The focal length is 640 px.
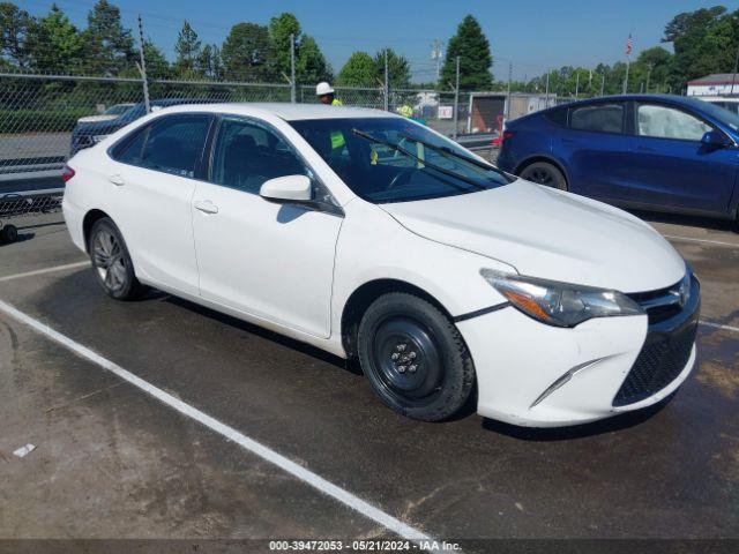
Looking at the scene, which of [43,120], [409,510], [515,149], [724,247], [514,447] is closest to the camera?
[409,510]

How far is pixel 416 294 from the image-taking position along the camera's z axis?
3.10m

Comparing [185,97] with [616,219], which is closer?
[616,219]

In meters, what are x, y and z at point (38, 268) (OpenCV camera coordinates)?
(-3.30, -0.09, 6.36)

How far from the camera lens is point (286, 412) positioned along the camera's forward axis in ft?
11.4

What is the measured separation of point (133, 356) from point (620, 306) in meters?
3.03

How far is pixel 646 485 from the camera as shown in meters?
2.82

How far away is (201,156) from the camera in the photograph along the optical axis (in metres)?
4.21

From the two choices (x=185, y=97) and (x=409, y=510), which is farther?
(x=185, y=97)

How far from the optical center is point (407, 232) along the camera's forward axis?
10.3 feet

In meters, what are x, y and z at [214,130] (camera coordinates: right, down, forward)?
(-1.03, -0.97, 4.22)

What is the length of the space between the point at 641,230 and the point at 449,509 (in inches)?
77.5

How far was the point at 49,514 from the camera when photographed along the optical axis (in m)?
2.64

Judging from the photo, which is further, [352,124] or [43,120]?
[43,120]

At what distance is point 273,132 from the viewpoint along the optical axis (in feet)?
12.8

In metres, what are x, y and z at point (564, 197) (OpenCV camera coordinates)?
(1.25, -0.51, 4.08)

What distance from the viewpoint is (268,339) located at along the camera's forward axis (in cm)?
445

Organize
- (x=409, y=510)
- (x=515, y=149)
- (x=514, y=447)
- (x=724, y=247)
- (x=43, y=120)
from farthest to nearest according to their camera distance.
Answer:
(x=43, y=120), (x=515, y=149), (x=724, y=247), (x=514, y=447), (x=409, y=510)

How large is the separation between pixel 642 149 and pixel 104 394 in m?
6.50

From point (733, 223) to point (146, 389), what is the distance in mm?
7561

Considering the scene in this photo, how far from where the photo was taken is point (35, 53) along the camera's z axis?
47.5 feet

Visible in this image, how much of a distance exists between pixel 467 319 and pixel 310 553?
3.86 ft

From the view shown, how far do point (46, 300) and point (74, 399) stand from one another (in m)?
2.06
